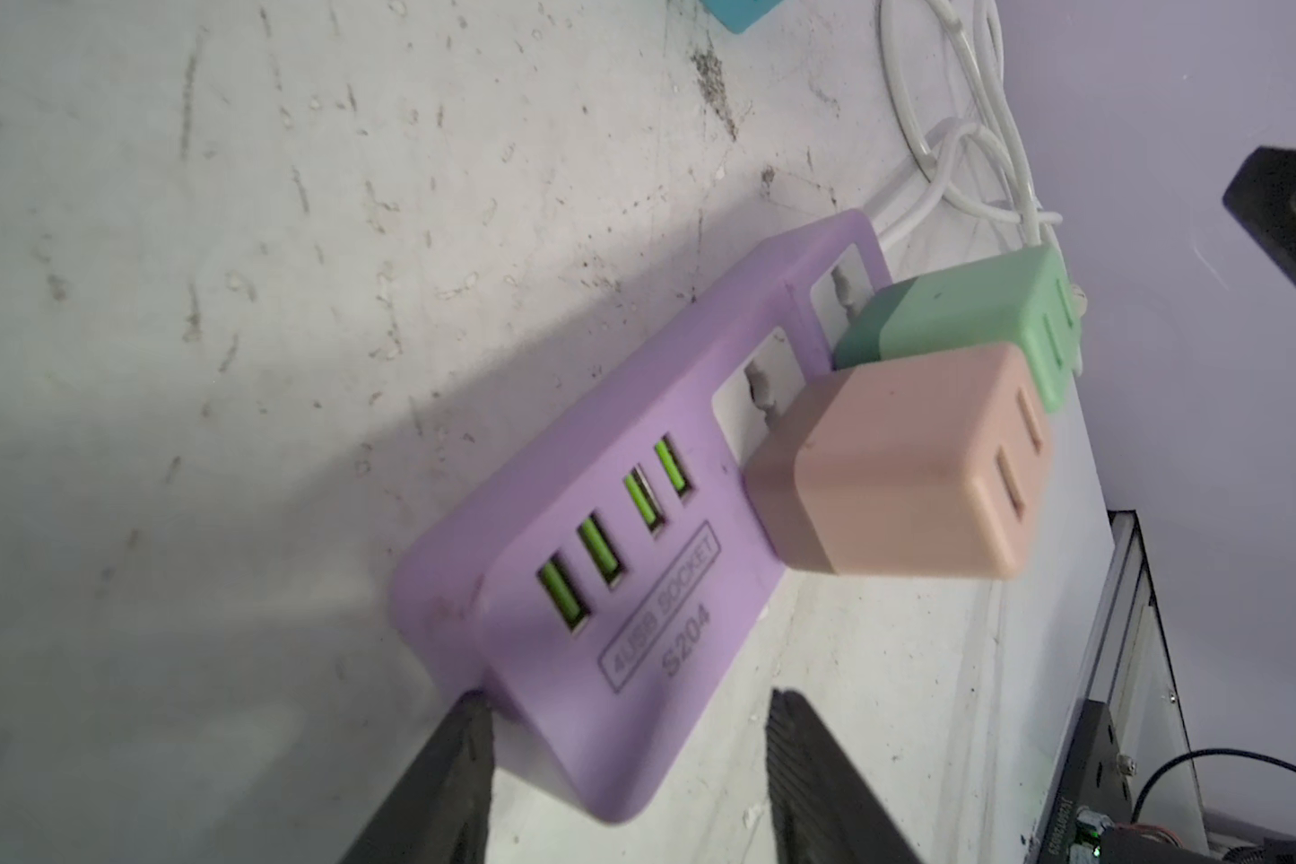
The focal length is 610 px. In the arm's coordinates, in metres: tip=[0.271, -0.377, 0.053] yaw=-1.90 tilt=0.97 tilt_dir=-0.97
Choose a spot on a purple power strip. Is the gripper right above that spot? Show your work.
Purple power strip: at (604, 688)
Where the gripper would land: (619, 727)
Error right in the image ~ -0.003 m
Error up in the image ~ 0.005 m
Image right, in the arm's axes = (cos(yaw), sin(yaw)) = (cos(-1.90), sin(-1.90)) = (-0.323, -0.946)
Image up, in the arm's axes = (-sin(yaw), cos(yaw)) = (0.946, -0.323)
Move = error right * image right + error up * image up = -0.003 * (-0.323, -0.946) + 0.005 * (0.946, -0.323) = (0.006, 0.001) m
Goal = tip + move = (0.271, -0.377) + (0.006, 0.001) = (0.277, -0.376) m
Distance to move = sqrt(0.006**2 + 0.001**2) = 0.006 m
Lined up (within 0.02 m)? 0.006 < 0.02, so yes
